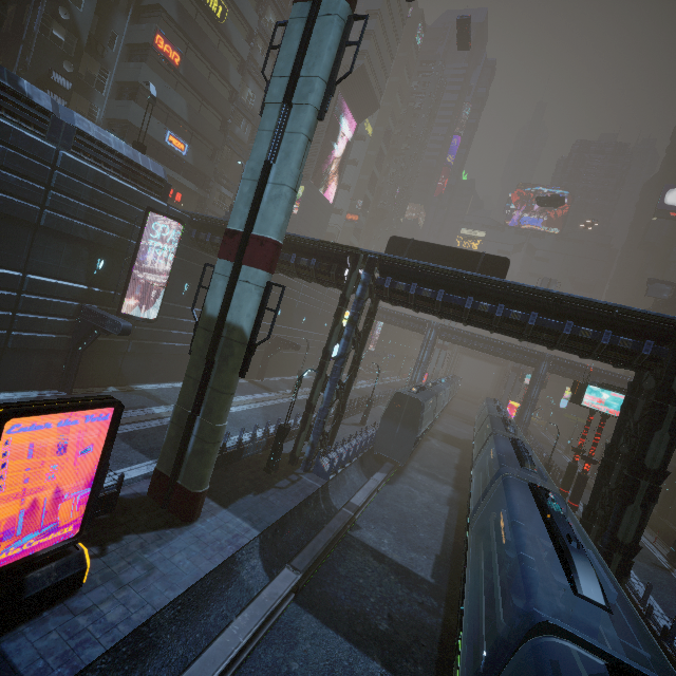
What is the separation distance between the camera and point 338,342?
63.5ft

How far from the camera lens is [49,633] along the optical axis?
729cm

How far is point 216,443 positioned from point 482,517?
10.3 m

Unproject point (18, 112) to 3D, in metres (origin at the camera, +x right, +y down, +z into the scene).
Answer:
(-13.55, -9.56, 14.34)

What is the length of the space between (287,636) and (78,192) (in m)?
20.7

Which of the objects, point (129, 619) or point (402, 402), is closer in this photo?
point (129, 619)

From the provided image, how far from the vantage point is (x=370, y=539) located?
16.0 metres

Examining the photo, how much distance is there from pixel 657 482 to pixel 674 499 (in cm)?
2827

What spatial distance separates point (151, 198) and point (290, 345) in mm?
17650

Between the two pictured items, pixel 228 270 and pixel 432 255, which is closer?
pixel 228 270

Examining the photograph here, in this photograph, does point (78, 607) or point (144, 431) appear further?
point (144, 431)

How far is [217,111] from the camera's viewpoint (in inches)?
1299

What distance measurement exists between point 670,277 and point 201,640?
108 meters

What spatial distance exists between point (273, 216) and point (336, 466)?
14.0m

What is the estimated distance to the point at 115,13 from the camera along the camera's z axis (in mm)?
25984

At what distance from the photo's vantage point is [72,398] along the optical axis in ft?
24.4

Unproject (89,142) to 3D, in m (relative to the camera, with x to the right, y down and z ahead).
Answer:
(-12.41, -9.77, 16.86)

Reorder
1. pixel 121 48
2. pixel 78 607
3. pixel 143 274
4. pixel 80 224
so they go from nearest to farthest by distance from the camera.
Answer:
pixel 78 607 → pixel 80 224 → pixel 143 274 → pixel 121 48

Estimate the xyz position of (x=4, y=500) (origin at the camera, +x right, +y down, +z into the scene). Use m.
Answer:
(-10.18, 4.95, 10.33)

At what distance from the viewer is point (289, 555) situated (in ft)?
43.2

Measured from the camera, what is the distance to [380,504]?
1964 centimetres

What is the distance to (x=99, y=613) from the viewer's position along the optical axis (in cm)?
801

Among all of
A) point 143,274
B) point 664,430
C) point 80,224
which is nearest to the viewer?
point 664,430
